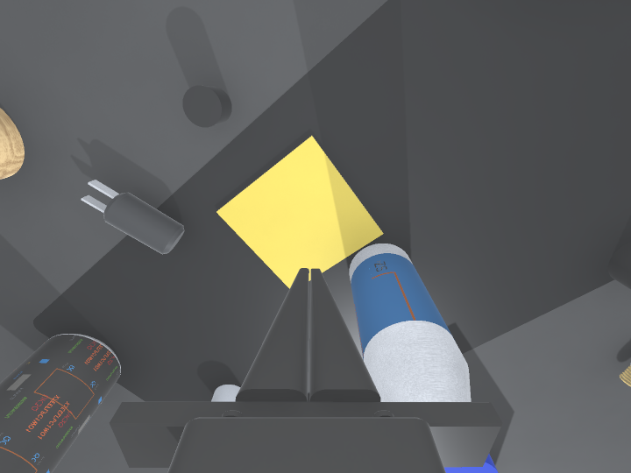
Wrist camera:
1. Of the cylinder at (207, 105) and the bottle at (406, 335), which sits deeper in the scene?
The cylinder
2. How far back from the lens is the charger at (138, 219) in metres?
0.187 metres
3. What's the depth of the tile at (301, 215) in this frame in metres?
0.204 metres
4. What's the z-distance of the can at (53, 400) from the camera in metres?
0.207 metres
5. Is it the case that the surface at (114, 288) lies farther from the camera than the surface at (616, 159)? Reply YES or NO.
YES
6. I need to know if the surface at (67, 164) is closer than 0.1 metres to the camera. Reply YES or NO.
NO
7. Please tell me the depth of the surface at (399, 27) as seen from the camera. Answer in metres.
0.160 metres
8. Depth to the surface at (362, 136), please. Answer in metres.
0.184 metres
